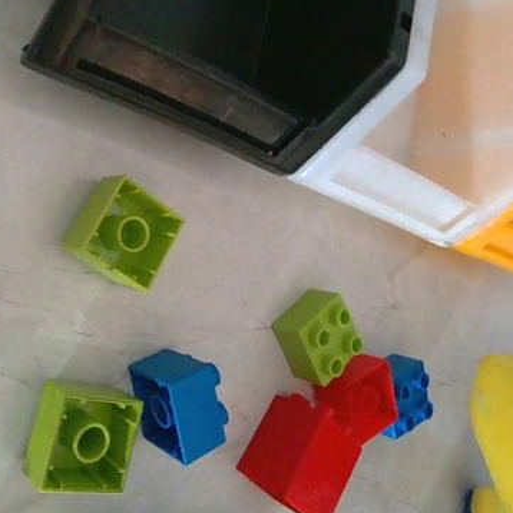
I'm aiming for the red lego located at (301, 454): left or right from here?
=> Right, that's it.
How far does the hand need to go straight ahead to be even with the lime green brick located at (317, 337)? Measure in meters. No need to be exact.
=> 0.13 m.
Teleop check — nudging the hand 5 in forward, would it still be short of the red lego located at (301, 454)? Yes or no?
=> no
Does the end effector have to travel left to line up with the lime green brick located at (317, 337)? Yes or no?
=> no
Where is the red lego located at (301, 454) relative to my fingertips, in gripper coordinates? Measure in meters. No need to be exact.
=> Go 0.05 m right, 0.14 m down and 0.09 m forward.
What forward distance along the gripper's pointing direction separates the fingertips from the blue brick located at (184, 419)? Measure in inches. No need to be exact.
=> Around 3 in to go.
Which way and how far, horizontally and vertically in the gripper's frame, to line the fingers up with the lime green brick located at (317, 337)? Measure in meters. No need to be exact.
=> Move 0.06 m right and 0.10 m down.
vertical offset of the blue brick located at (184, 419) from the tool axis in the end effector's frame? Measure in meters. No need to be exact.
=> You'd move 0.10 m down.
